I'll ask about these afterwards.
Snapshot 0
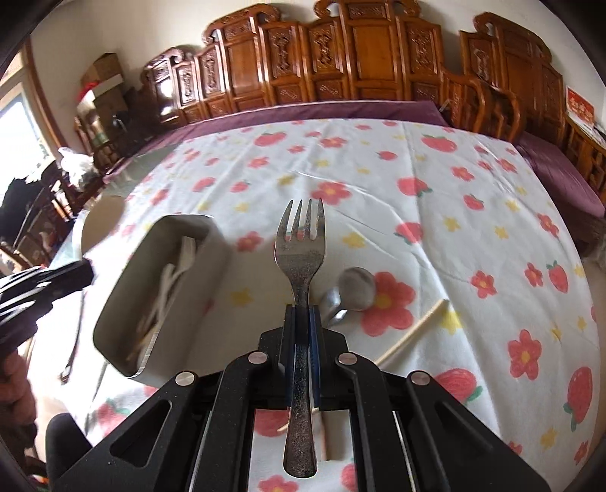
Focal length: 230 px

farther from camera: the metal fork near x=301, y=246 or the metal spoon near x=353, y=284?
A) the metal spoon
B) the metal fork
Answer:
A
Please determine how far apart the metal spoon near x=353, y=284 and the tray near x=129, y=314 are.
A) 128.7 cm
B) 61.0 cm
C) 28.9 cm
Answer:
C
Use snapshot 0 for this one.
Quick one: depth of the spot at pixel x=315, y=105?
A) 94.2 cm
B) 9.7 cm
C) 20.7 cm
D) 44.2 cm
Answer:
A
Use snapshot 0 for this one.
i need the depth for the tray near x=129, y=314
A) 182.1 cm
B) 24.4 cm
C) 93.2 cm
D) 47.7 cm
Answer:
B
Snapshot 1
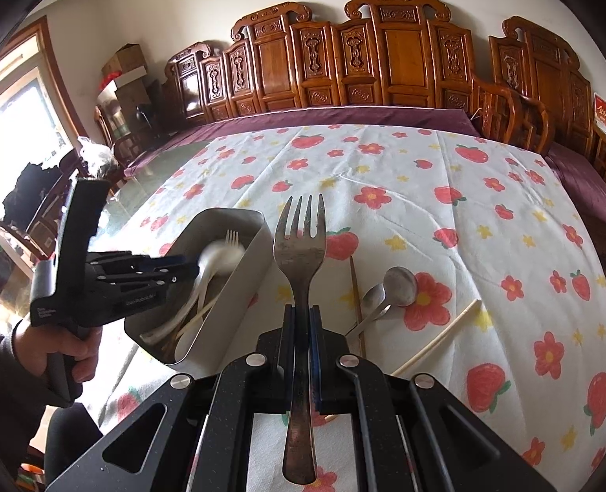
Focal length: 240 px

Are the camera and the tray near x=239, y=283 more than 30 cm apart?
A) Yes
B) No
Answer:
B
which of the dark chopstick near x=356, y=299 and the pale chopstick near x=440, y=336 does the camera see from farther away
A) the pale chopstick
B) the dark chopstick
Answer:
B
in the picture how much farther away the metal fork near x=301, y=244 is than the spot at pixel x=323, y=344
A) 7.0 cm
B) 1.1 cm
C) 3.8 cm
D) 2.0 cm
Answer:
C
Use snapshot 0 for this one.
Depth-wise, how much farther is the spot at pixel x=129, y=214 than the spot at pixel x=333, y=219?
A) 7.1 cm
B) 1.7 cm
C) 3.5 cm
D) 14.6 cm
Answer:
D
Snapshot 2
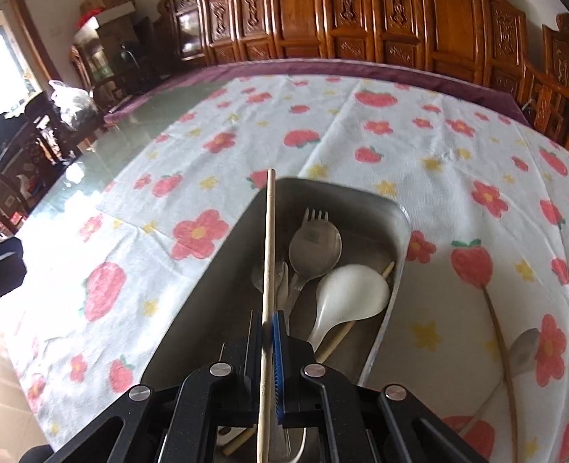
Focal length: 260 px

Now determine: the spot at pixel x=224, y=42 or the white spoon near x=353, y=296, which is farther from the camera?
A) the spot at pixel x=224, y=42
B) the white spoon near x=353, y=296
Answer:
A
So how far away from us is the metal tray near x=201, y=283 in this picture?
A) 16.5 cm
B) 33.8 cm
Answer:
A
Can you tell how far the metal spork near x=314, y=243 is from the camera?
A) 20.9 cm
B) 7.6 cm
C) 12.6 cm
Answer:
A
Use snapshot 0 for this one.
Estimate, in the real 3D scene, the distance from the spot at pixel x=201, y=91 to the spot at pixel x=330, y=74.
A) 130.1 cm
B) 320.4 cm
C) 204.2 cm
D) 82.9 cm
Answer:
D
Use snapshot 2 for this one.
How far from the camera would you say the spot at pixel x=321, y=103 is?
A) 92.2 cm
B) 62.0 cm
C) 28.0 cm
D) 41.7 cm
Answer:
D
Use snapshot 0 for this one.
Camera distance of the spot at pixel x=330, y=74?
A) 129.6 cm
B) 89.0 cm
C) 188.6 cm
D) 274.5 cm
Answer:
B
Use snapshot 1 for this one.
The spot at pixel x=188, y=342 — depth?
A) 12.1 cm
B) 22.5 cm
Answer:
B
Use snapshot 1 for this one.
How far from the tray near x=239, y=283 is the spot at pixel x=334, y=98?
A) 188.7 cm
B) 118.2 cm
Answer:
B
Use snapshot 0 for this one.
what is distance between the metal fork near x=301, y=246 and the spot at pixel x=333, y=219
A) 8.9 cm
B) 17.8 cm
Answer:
B
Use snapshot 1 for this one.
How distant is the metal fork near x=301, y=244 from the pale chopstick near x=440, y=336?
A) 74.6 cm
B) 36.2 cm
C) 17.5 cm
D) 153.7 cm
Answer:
C
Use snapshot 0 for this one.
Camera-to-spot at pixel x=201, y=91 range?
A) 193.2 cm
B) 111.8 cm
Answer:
B
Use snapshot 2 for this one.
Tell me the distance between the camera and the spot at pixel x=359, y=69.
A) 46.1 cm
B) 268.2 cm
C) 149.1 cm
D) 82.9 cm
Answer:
D
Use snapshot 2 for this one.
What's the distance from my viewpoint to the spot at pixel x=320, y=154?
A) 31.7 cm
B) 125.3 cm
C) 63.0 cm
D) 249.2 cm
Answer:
A
